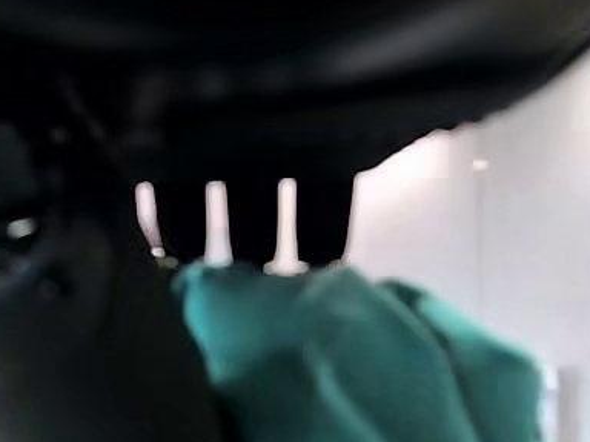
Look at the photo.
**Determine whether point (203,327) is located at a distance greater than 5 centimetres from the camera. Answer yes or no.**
Yes

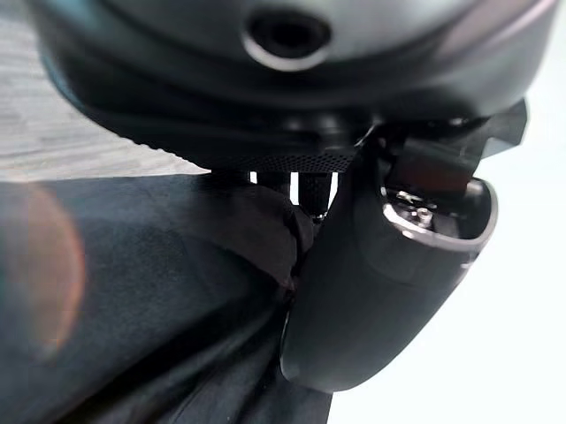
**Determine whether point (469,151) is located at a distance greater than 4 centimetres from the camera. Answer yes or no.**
Yes

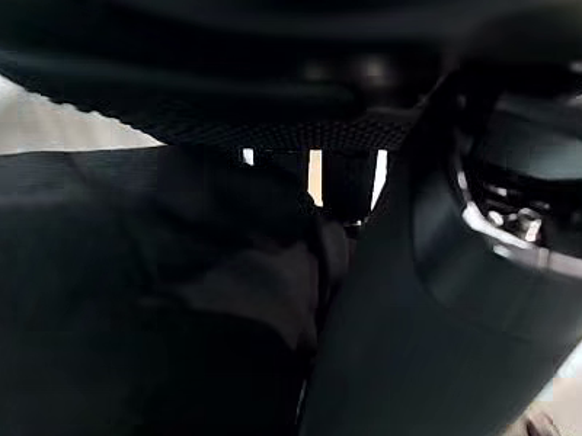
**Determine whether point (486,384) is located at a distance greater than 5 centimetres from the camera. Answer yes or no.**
Yes

